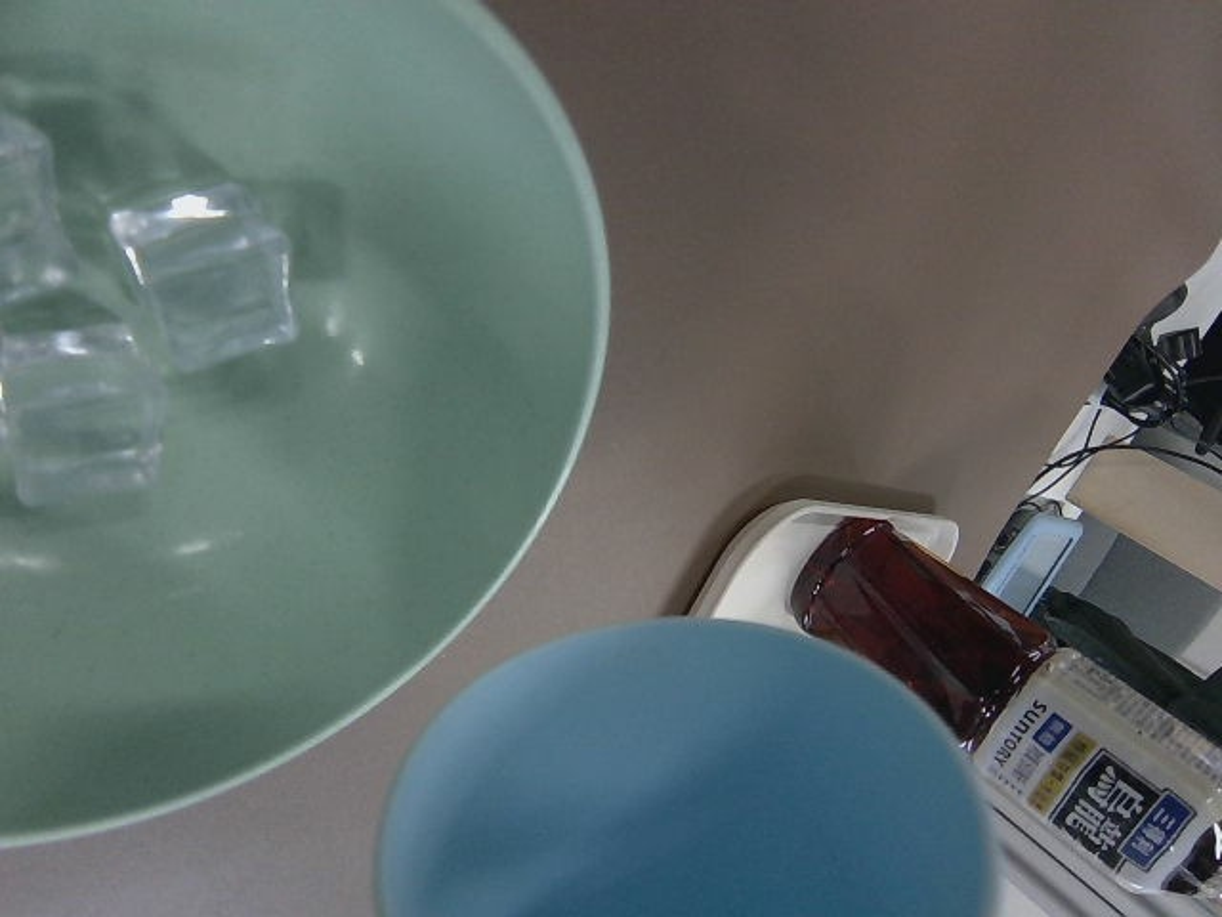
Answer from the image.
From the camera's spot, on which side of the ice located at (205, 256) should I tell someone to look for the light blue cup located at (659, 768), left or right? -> right
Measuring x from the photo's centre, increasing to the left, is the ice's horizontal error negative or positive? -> positive
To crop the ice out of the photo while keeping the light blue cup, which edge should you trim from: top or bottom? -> top
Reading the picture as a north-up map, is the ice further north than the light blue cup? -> yes
